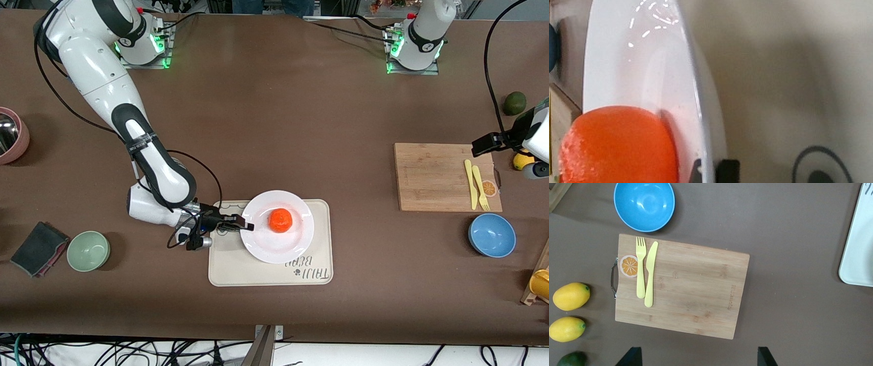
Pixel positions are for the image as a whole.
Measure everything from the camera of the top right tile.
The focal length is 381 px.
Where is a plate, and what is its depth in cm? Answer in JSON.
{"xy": [639, 54], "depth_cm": 26.8}
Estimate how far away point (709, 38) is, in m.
0.23
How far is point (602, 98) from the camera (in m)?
0.30
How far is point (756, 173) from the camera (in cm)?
18.8
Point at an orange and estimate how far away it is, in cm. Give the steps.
Location: (616, 162)
Opposite edges: (559, 165), (677, 163)
Span in pixels = √((677 − 559)² + (165 − 163)²) = 118 px
True span ≈ 6.7 cm
Depth = focal length × true span / span in pixels = 381 × 6.7 / 118 = 21.6 cm
